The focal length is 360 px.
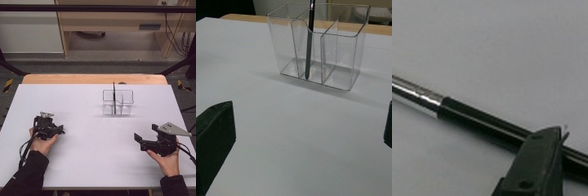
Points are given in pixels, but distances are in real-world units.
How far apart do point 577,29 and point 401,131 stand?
71 mm

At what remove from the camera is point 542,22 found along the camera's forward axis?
14.1 centimetres

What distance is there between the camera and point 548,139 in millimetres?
88

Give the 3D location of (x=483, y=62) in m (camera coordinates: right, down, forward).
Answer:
(-0.002, -0.012, 0.136)

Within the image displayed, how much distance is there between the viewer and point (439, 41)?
143 millimetres

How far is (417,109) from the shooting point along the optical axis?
13.0 cm

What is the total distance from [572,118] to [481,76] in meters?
0.04

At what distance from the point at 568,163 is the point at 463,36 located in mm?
64

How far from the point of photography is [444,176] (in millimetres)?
116

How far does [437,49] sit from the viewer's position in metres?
0.14

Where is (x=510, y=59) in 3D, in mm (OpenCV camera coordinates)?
(8, -14, 135)

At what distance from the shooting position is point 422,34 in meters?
0.15

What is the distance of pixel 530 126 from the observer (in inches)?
4.74

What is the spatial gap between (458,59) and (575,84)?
1.67 inches

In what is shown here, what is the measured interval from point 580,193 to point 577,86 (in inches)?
1.51

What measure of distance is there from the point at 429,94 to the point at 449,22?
33mm

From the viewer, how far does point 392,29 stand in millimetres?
149

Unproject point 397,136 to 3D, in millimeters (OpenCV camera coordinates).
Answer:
(-28, 13, 126)
